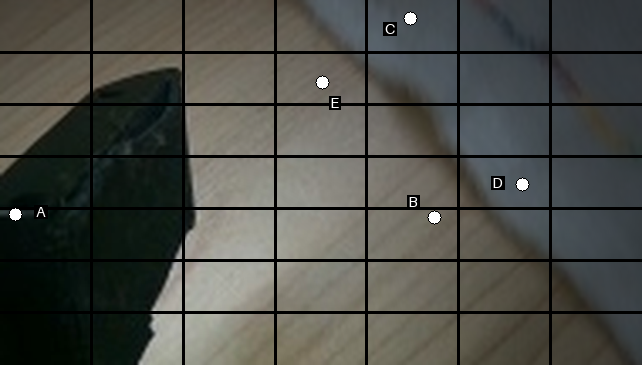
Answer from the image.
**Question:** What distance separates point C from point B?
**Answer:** 4.4 centimeters.

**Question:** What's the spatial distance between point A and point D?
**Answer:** 9.1 centimeters.

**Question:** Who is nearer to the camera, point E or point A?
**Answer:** Point A.

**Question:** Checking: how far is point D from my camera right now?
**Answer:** 13.3 centimeters.

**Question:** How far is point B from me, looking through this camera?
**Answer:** 13.2 centimeters.

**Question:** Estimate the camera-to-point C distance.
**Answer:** 15.0 centimeters.

